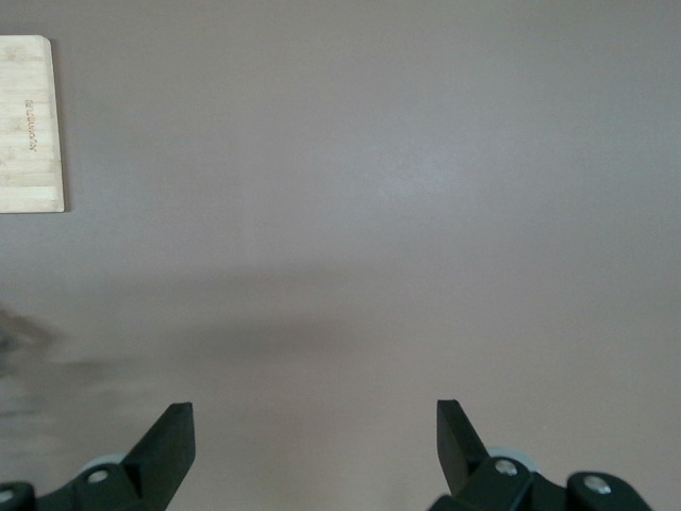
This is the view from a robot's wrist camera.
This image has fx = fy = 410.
Estimate the distance between the camera and the spot at pixel x=496, y=316.
A: 27.5 centimeters
B: 59.9 centimeters
C: 5.8 centimeters
D: 12.6 centimeters
B
Between the spot at pixel x=550, y=243 and the spot at pixel x=314, y=294, what's the distance?
A: 16.3 centimeters
B: 34.7 centimeters
B
How far do you reckon the spot at pixel x=208, y=487 is from the spot at pixel x=179, y=382?
A: 17.3 centimeters
B: 12.1 centimeters
A
Based on this photo, what's the distance between the spot at pixel x=496, y=316 and the spot at pixel x=499, y=422?
A: 26.0 centimeters
B: 16.2 centimeters
C: 41.8 centimeters
B
i need the depth for the spot at pixel x=208, y=487
A: 34.8 centimeters
B: 63.5 centimeters
C: 19.1 centimeters
D: 10.5 centimeters
B
